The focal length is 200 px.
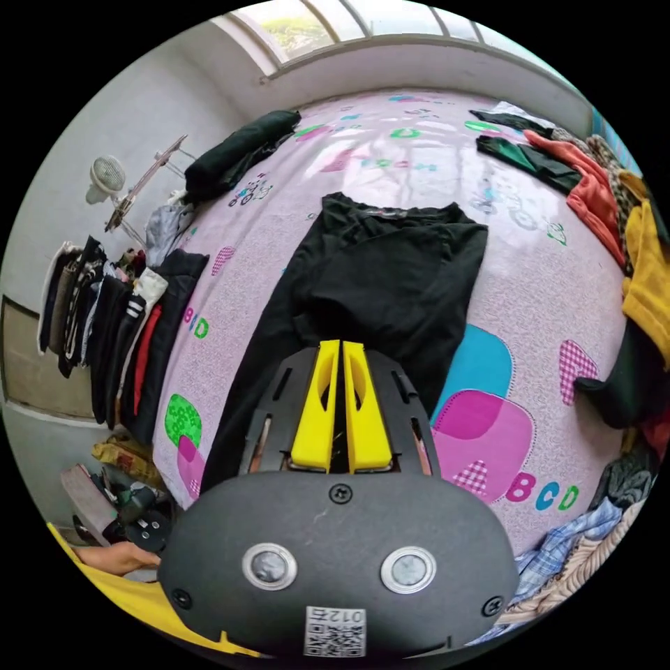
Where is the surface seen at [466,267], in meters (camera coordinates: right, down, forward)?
(0.147, -0.082, 0.185)

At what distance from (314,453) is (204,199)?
39.13 inches

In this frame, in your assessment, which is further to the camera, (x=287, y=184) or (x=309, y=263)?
(x=287, y=184)

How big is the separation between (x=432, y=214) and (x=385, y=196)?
96mm

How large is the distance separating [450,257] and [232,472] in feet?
1.423

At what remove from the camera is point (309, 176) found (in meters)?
0.375

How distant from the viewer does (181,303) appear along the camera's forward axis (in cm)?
38.6

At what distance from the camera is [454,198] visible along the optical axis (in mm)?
238

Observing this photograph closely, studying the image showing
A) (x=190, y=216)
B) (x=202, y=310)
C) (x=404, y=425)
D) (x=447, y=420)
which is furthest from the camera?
(x=190, y=216)

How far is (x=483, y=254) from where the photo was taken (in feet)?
0.596

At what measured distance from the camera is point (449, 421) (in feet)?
0.589

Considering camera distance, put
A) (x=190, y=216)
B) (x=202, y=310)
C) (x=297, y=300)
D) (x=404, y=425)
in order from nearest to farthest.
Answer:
(x=404, y=425) → (x=297, y=300) → (x=202, y=310) → (x=190, y=216)

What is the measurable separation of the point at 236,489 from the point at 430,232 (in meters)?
0.294

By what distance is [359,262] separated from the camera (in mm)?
244

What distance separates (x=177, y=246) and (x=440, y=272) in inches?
35.31

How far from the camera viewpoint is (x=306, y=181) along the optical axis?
0.370 metres

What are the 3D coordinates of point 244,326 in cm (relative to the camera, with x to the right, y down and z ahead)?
(-15.2, -2.4, 30.3)

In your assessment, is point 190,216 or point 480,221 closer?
point 480,221

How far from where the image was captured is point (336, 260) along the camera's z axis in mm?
256

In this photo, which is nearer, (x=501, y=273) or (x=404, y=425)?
(x=404, y=425)

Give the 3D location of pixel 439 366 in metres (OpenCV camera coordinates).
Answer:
(0.107, 0.027, 0.188)

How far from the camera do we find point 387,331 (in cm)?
19.9

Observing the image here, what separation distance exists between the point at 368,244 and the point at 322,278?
0.079 metres
